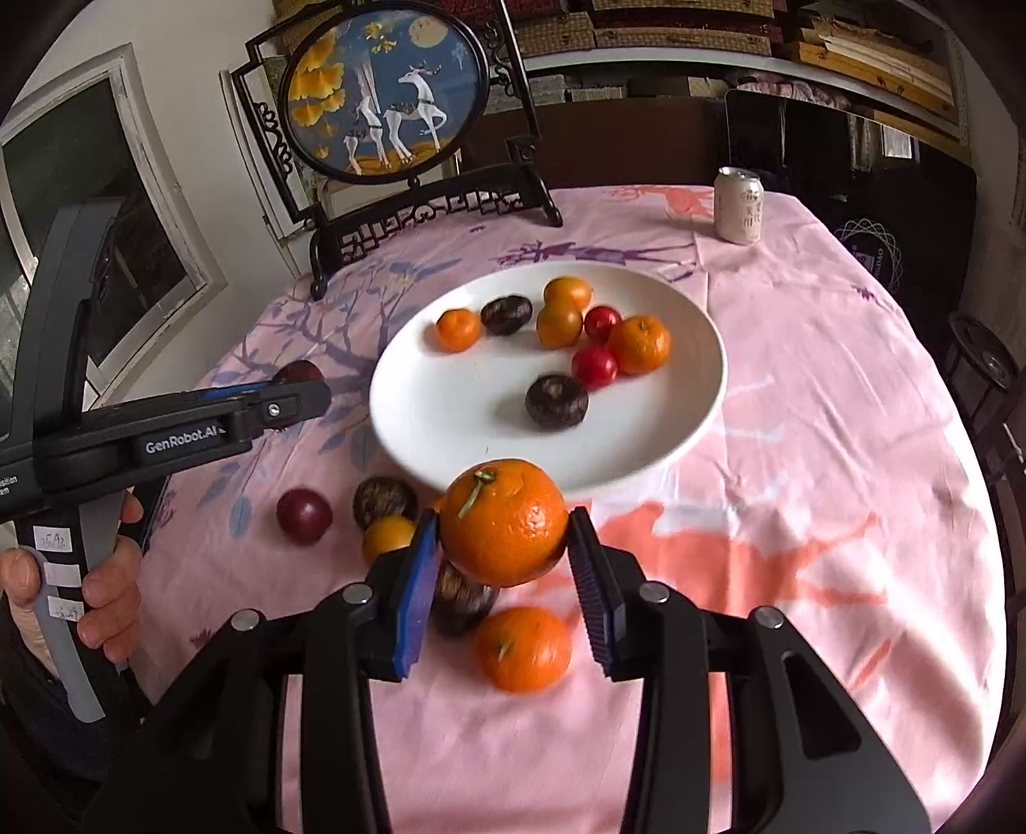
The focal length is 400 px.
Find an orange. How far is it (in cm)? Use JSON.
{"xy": [504, 510], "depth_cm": 10.4}
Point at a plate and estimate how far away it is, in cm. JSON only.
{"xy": [443, 412], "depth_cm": 28.8}
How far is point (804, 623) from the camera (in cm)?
13.5
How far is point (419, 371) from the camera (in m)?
0.32
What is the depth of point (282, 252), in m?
1.29
